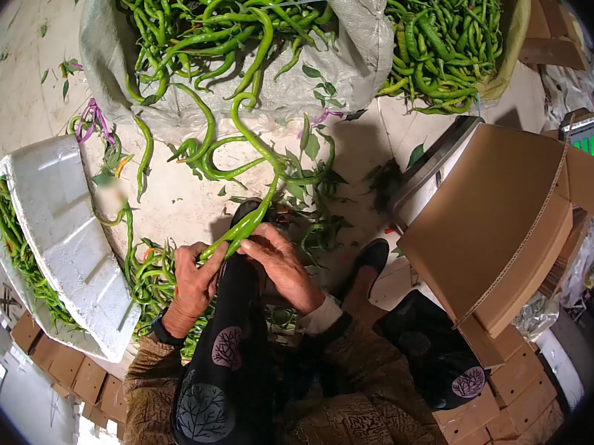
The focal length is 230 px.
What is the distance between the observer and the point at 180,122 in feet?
1.247

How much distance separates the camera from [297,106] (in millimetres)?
399

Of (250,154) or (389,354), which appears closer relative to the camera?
(389,354)

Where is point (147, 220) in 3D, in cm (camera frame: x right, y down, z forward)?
(-36.5, 0.0, 47.5)

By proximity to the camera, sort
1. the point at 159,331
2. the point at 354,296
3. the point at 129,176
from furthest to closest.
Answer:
the point at 354,296
the point at 129,176
the point at 159,331

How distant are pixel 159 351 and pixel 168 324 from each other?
56mm

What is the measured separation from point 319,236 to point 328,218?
0.153 feet

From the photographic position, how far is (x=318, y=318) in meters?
0.312

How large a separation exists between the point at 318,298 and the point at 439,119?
0.500 m

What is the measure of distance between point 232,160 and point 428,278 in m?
0.435

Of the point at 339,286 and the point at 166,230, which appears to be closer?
the point at 166,230

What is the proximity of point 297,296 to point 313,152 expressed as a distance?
0.285 m

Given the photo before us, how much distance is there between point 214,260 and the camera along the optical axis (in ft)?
1.104

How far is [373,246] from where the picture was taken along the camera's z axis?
1.877 ft

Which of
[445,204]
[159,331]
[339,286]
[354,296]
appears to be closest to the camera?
[159,331]

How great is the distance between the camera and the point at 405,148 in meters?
0.465

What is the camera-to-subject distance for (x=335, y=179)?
48.1cm

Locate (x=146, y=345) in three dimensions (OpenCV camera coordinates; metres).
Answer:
(-0.264, 0.227, 0.299)

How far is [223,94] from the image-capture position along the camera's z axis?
377mm

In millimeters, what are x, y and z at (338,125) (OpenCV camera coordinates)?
(86, -195, 429)

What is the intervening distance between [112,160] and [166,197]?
0.568 ft

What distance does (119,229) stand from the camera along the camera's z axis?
0.475m

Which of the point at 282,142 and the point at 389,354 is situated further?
the point at 282,142
